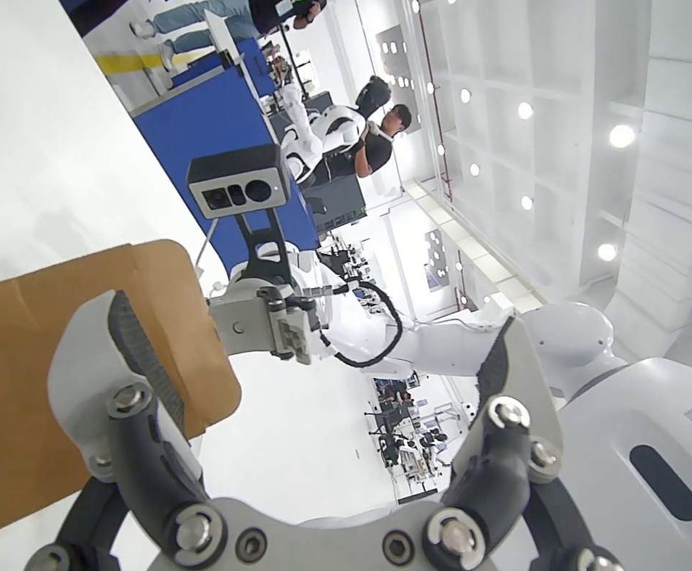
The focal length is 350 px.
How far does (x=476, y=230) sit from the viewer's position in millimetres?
6326

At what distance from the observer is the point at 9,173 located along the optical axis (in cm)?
24.5

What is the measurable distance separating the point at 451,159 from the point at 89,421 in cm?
714.1

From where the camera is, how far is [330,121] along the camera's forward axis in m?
2.29

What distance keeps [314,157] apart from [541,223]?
4.26 meters

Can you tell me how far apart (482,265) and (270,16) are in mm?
4689

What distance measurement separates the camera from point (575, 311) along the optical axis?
0.51 m

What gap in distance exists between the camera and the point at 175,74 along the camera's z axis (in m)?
2.80

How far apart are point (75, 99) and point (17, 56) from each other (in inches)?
2.76

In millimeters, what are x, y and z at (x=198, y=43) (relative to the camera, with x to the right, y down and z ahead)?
(-1187, -1959, 2742)

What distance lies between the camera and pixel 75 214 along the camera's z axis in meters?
0.30

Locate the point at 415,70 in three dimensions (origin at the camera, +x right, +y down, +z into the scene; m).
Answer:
(1.196, -3.726, 6.183)

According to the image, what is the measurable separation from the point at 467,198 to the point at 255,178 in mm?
6819

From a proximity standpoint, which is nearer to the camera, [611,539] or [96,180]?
[611,539]

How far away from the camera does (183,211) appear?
0.53 meters

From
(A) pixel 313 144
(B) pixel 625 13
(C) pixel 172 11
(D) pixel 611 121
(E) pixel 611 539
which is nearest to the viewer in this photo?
(E) pixel 611 539

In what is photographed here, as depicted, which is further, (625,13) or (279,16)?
(625,13)

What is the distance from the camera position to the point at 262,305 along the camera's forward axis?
225 millimetres

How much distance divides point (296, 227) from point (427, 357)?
0.85 metres

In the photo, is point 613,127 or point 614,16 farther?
point 613,127

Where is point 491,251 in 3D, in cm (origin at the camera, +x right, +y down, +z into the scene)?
(246.6, -57.4, 607.9)

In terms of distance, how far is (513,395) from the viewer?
92 millimetres

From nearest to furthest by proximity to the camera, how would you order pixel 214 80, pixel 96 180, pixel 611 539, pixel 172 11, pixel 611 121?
pixel 611 539, pixel 96 180, pixel 214 80, pixel 172 11, pixel 611 121
